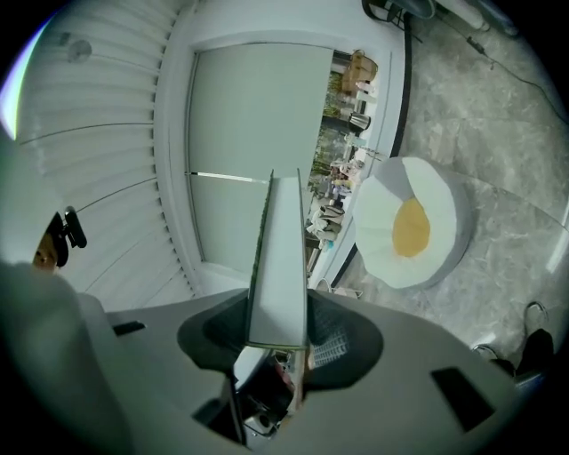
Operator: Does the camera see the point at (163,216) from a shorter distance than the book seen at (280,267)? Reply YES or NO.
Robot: NO.
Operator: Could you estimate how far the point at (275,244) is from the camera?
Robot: Roughly 11.4 cm.
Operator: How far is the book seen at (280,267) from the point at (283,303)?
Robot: Roughly 2.8 cm.
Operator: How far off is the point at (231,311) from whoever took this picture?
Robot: Roughly 7.1 cm.
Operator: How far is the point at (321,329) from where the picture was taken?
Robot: Roughly 7.5 cm.
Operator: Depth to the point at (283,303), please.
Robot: Roughly 9.0 cm.
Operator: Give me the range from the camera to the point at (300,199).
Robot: Roughly 13.8 cm.
